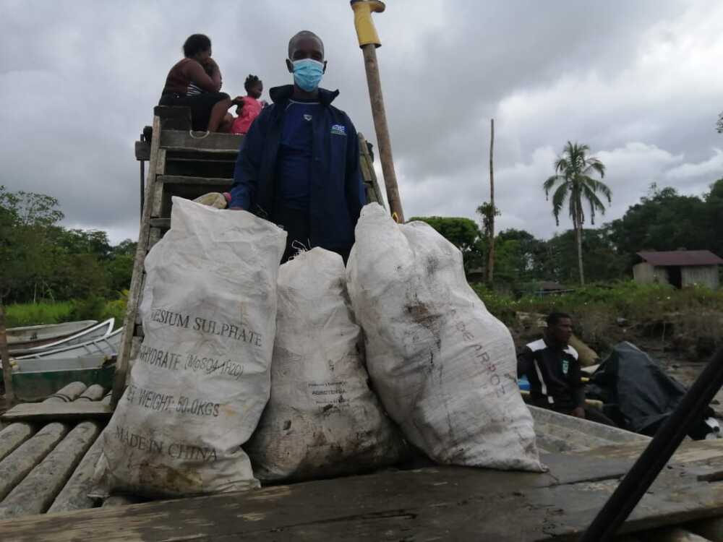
1. Report the depth value at the blue jacket sleeve at [353, 175]. Give it in metres. Leave out the unit.
3.5
2. quick q: the large dirty sack at [197, 358] under 1.3 metres from the cam? (yes/no)
No
3. How far from the camera would you say pixel [369, 248] is, in metres? Leave out the unit.
2.6
4. Please compute the straight-line distance between the large dirty sack at [197, 358] and the blue jacket sleeve at [353, 175]. Give it in metres. Leave out the unit.
1.3
5. Q: distance between pixel [369, 248] and pixel [227, 337], in metres? Leave out the unit.
0.6
6. Please tell me the depth of pixel [292, 459] as seen from the camera. Give it in metres. Leave out the unit.
2.5
7. what depth is pixel [227, 337] at
Give it in metres. Leave out the unit.
2.5
8. Depth to pixel [176, 333], please. Give it in metres. Leave out the unit.
2.5
